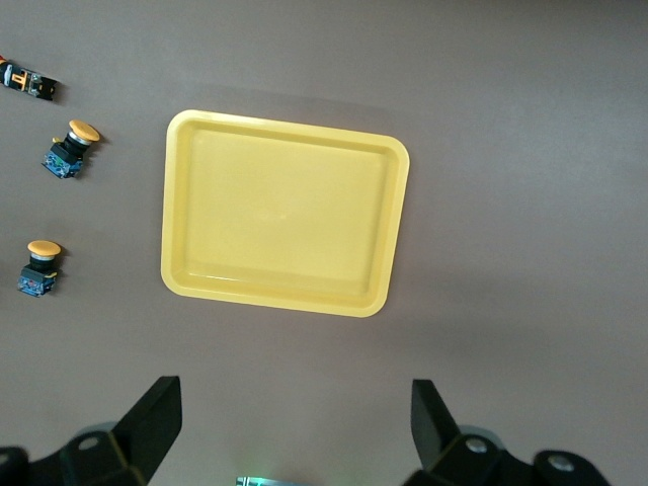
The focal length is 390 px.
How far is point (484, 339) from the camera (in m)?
0.620
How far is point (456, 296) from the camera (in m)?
0.605
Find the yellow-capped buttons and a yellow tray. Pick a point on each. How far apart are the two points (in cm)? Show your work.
Yellow-capped buttons: at (38, 267), depth ≈ 56.3 cm
Yellow tray: at (279, 229), depth ≈ 58.6 cm
Difference across the image ≈ 35.2 cm
Depth difference = 58.6 - 56.3 = 2.3 cm
Distance = sqrt(difference across the image^2 + depth difference^2) = sqrt(35.2^2 + 2.3^2) = 35.3 cm
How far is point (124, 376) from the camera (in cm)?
63.2
